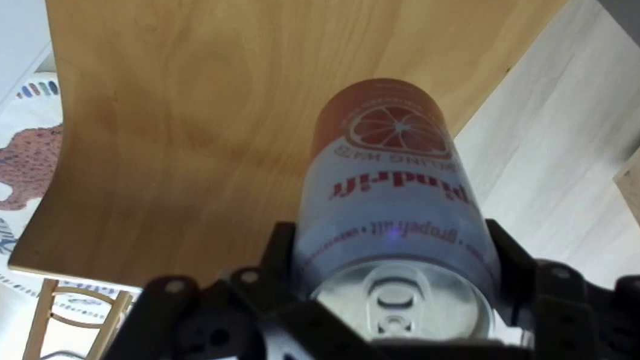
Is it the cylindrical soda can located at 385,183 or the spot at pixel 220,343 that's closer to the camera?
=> spot at pixel 220,343
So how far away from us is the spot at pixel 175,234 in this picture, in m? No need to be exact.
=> 0.44
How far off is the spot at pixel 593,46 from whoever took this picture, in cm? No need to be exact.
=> 105
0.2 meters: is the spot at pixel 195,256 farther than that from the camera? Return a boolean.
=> true
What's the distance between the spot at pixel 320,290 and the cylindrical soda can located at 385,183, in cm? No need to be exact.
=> 4
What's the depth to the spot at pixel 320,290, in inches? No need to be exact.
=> 5
